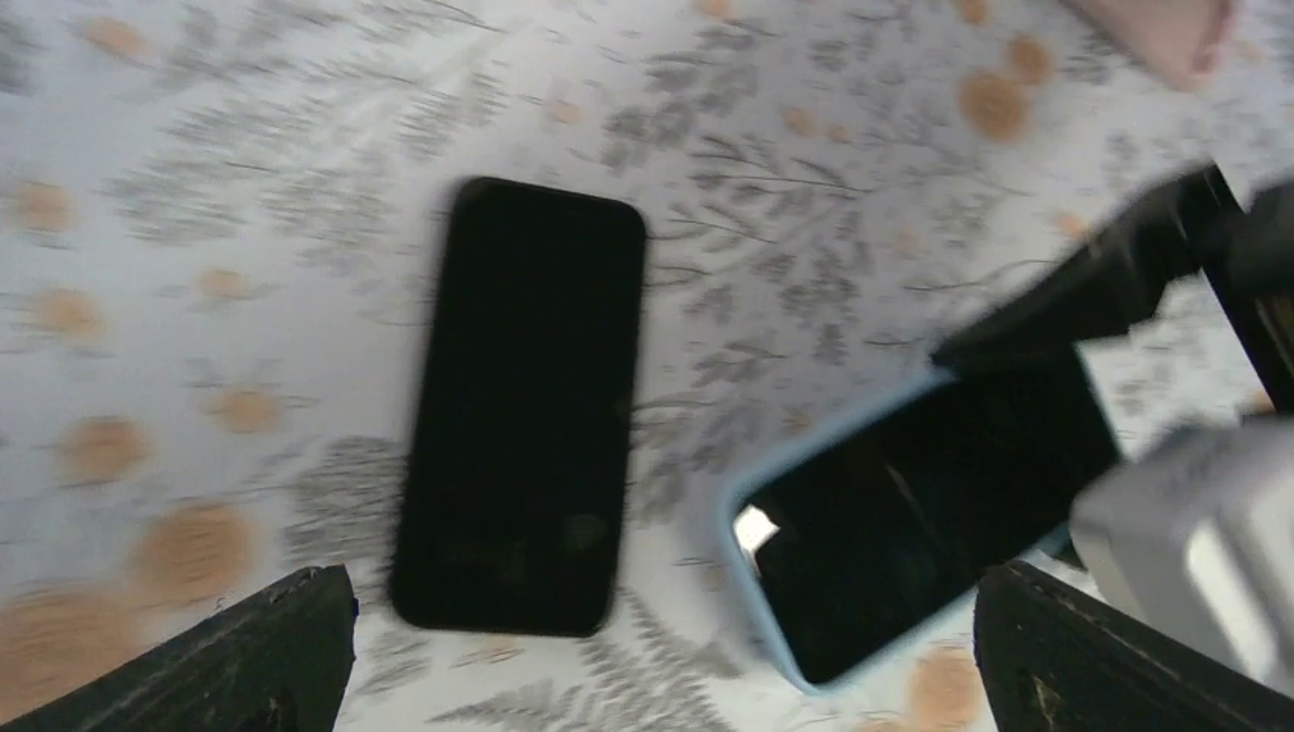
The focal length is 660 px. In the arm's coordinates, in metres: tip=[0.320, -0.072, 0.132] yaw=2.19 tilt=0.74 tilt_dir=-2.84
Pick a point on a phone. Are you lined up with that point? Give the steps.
Phone: at (505, 563)
Going straight down, the gripper lands at: (559, 569)
Error right in the picture ~ -0.017 m
Error up in the picture ~ 0.002 m
Picture right, in the arm's axes = (cos(yaw), sin(yaw)) = (cos(2.19), sin(2.19)) = (-0.580, 0.814)
Picture up, in the arm's axes = (-sin(yaw), cos(yaw)) = (-0.814, -0.580)
Move = error right * picture right + error up * picture up = -0.017 * (-0.580, 0.814) + 0.002 * (-0.814, -0.580) = (0.008, -0.015) m
Target = tip + move = (0.320, -0.072) + (0.008, -0.015) = (0.328, -0.087) m
Length of the move = sqrt(0.008**2 + (-0.015)**2) = 0.017 m
Lined up (within 0.02 m)? 0.017 < 0.02, so yes
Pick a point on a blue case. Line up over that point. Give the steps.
Blue case: at (801, 449)
Going straight down, the gripper lands at: (559, 569)
Error right in the picture ~ 0.077 m
Error up in the picture ~ 0.037 m
Picture right, in the arm's axes = (cos(yaw), sin(yaw)) = (cos(2.19), sin(2.19)) = (-0.580, 0.814)
Picture up, in the arm's axes = (-sin(yaw), cos(yaw)) = (-0.814, -0.580)
Move = error right * picture right + error up * picture up = 0.077 * (-0.580, 0.814) + 0.037 * (-0.814, -0.580) = (-0.075, 0.041) m
Target = tip + move = (0.320, -0.072) + (-0.075, 0.041) = (0.245, -0.031) m
Length of the move = sqrt((-0.075)**2 + 0.041**2) = 0.085 m
Lined up before the move (within 0.02 m)? 0.085 >= 0.02, so no
